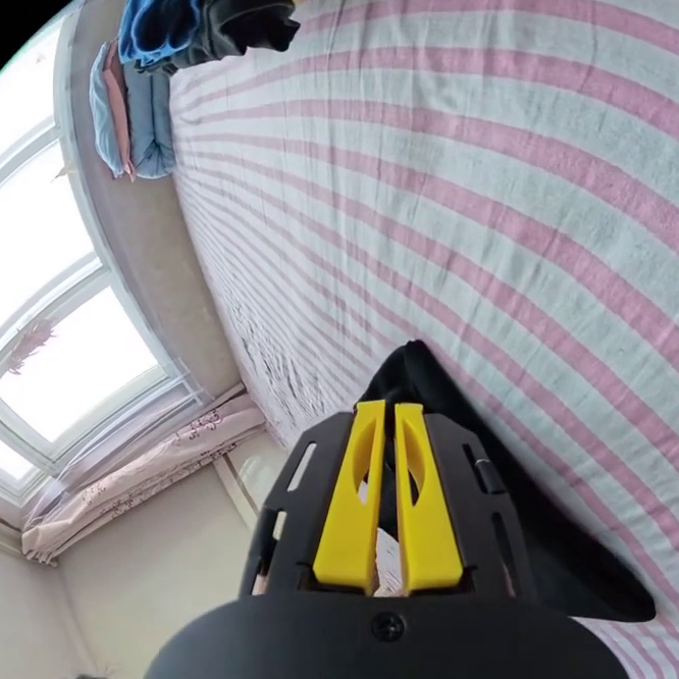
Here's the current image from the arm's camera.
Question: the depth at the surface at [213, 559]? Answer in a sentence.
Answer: Seen from the camera, the surface at [213, 559] lies at a depth of 1.7 metres.

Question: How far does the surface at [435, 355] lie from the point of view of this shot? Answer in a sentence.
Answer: The camera sees the surface at [435, 355] at a depth of 0.2 metres.

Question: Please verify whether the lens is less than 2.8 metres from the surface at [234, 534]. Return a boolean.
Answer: true

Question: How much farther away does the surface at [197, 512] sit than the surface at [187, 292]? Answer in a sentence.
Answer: Taking the surface at [187, 292] as the reference, the surface at [197, 512] is farther away by 0.3 metres.

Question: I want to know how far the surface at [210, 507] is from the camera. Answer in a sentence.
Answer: The distance from the camera to the surface at [210, 507] is 2.0 metres.

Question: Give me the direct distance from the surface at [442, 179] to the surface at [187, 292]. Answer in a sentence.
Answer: A string stretched from the surface at [442, 179] to the surface at [187, 292] would measure 1.8 metres.

